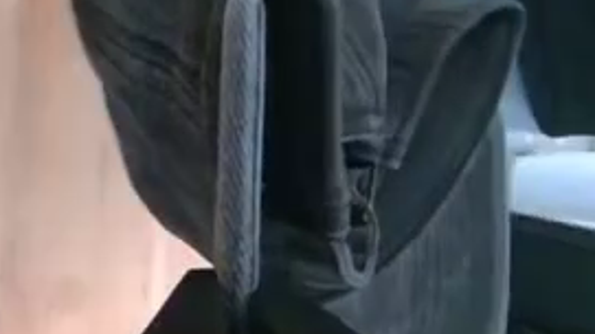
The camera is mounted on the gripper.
What is the Euclidean distance between point (1, 93) and point (148, 56)? (Unit: centimeters) Round it. 17
Guess how far point (9, 271) is from the lens. (Unit: centimeters) Round it. 28
At what distance from the camera does point (69, 203) appear? (Unit: centimeters) Round it. 30
